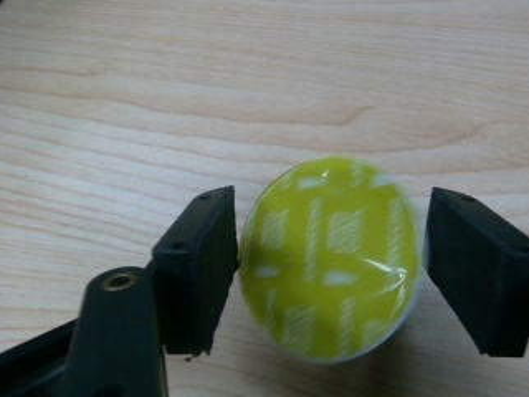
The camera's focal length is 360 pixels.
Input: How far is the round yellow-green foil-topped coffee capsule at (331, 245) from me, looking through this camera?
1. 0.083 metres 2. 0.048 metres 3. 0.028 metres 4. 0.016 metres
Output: 1. 0.083 metres
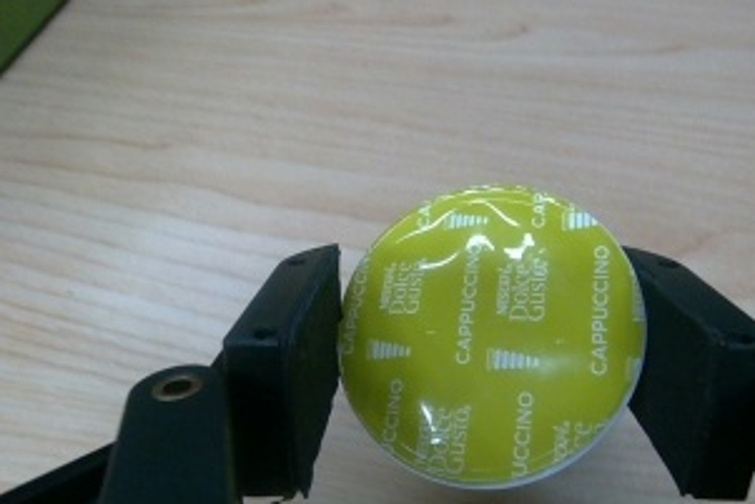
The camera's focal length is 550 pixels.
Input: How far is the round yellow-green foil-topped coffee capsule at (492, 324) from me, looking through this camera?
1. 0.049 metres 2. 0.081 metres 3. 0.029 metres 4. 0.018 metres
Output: 2. 0.081 metres
